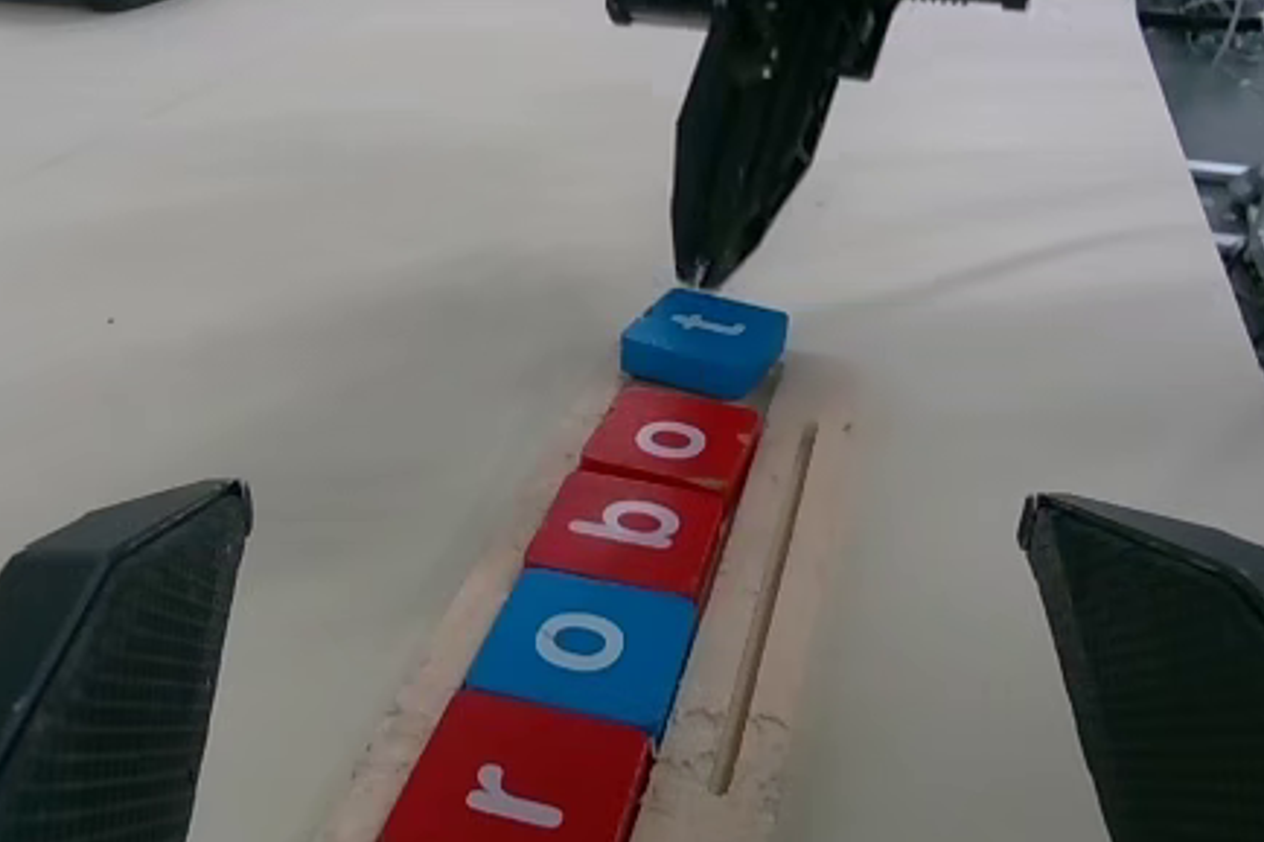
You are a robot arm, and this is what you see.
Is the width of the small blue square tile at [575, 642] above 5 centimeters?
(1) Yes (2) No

(2) No

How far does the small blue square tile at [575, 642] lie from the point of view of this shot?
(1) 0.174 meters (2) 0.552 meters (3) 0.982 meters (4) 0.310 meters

(1) 0.174 meters

